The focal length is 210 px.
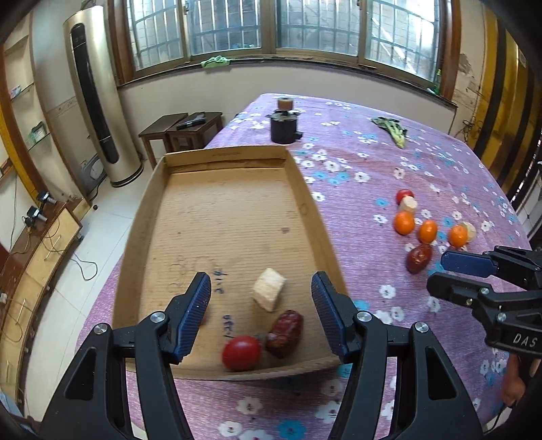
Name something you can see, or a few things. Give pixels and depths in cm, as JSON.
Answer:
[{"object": "pale cube", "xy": [268, 293], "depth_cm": 17.0}, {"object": "date", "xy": [285, 333], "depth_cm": 15.2}, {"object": "cardboard tray", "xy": [307, 203], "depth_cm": 25.7}, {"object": "tomato", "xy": [241, 352], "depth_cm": 13.7}]

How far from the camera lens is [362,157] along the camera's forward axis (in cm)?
35.5

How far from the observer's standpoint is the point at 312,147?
0.39 meters

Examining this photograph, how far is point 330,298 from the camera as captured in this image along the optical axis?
0.295 feet

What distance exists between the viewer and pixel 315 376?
0.14 metres

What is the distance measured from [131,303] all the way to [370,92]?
151.2 cm

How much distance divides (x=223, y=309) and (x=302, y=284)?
0.08 meters

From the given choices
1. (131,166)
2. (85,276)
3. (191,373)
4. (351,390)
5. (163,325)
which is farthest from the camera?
(131,166)

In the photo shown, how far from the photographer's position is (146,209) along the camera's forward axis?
0.24 metres

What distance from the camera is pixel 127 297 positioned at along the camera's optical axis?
0.542 ft

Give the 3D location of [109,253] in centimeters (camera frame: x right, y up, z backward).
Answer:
(-102.4, -21.4, -113.7)

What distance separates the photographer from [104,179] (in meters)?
1.72

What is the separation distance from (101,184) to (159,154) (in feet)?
2.71

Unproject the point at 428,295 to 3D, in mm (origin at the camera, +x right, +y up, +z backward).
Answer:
(203, -89, -181)

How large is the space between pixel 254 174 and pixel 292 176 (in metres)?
0.06

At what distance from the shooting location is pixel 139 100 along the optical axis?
139.2 cm

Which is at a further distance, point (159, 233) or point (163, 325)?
point (159, 233)

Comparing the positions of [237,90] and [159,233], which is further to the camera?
[237,90]
